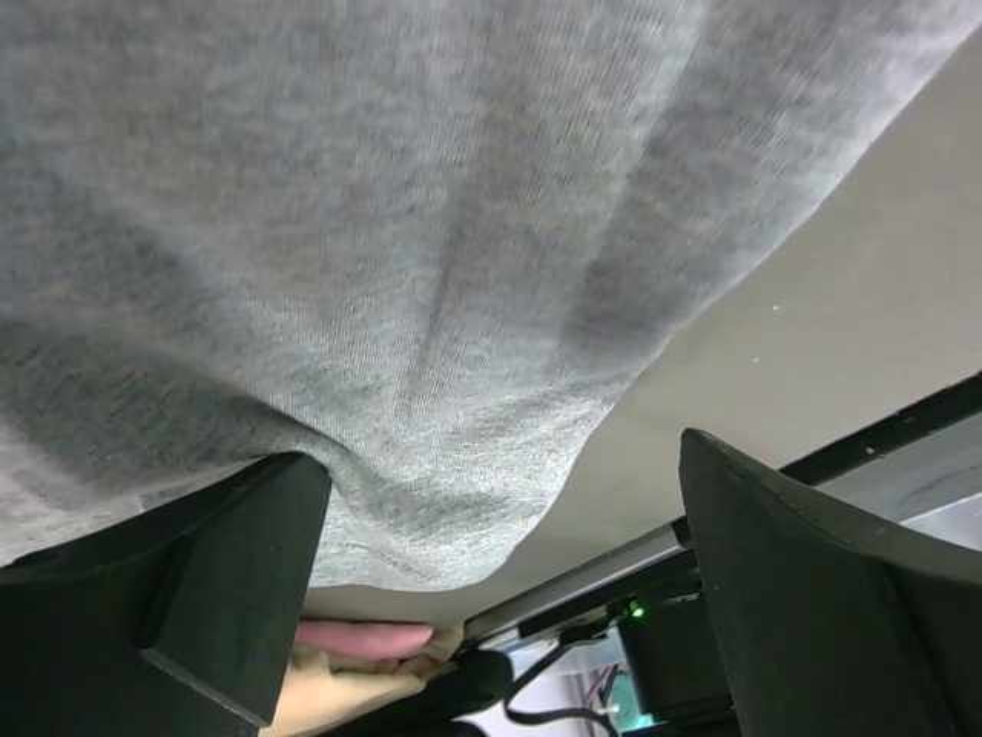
Q1. How big is the gap between the gripper tips and the grey t-shirt near (390, 238) in millimeters? Digits only.
A1. 71

